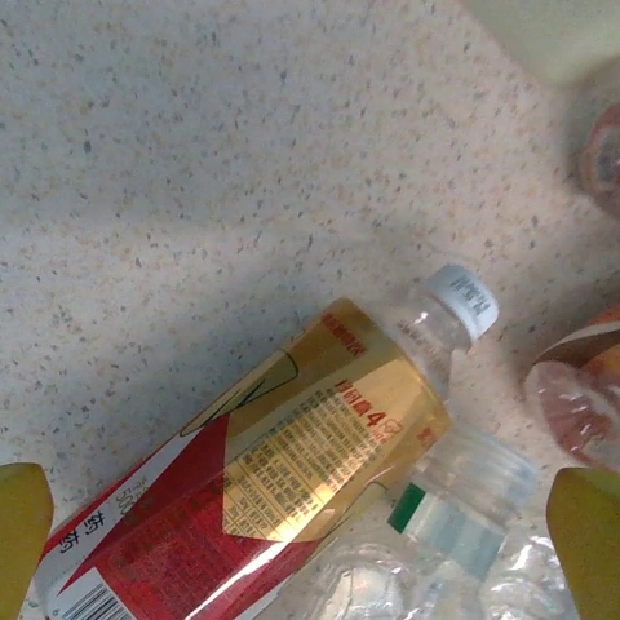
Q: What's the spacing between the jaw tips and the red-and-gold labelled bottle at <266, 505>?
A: about 6.7 cm
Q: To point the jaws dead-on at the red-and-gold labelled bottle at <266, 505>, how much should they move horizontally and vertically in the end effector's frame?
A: left 0.9 cm, down 5.1 cm
